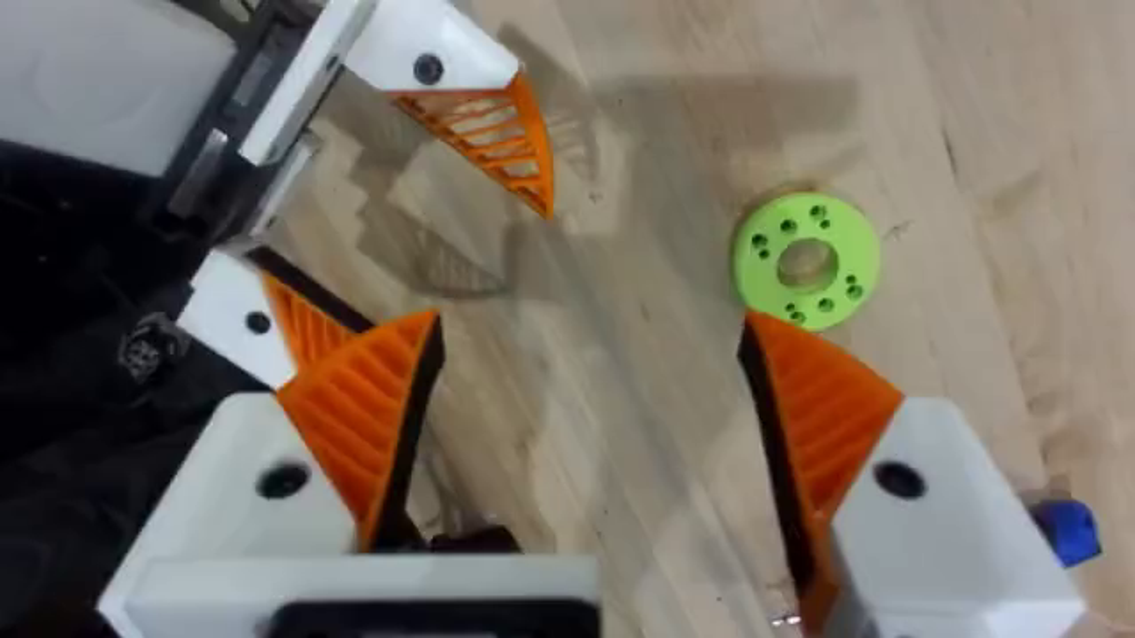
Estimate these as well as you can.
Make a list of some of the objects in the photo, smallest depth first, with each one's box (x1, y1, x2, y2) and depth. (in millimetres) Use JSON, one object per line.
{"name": "green plastic ring", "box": [732, 193, 881, 331], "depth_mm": 408}
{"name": "blue plastic object", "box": [1030, 500, 1101, 567], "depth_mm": 437}

